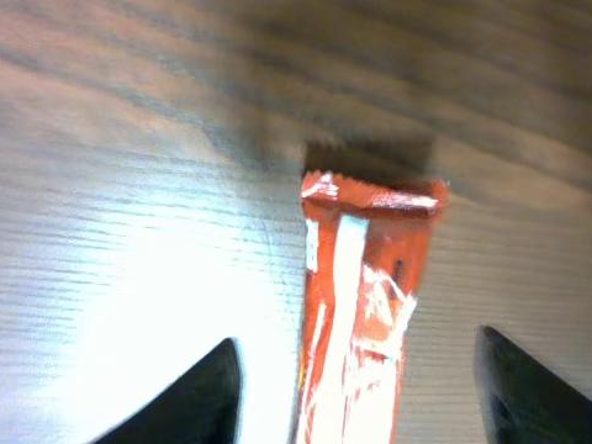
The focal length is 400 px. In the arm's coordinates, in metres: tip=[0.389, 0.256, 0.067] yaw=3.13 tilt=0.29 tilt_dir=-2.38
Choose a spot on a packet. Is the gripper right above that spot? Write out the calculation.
Packet: at (370, 222)
Spot straight below the gripper: (319, 284)
Gap right in the image: about 0.018 m
Gap up in the image: about 0.023 m
Image right, in the arm's axes = (cos(yaw), sin(yaw)) = (cos(3.13), sin(3.13)) = (-1.000, 0.012)
Image up, in the arm's axes = (-sin(yaw), cos(yaw)) = (-0.012, -1.000)
Move = gap right * image right + gap up * image up = 0.018 * (-1.000, 0.012) + 0.023 * (-0.012, -1.000) = (-0.018, -0.023) m
New position = tip + move = (0.389, 0.256) + (-0.018, -0.023) = (0.371, 0.233) m
Length of the move = sqrt((-0.018)^2 + (-0.023)^2) = 0.029 m
Lined up (within 0.02 m)? 0.029 >= 0.02, so no
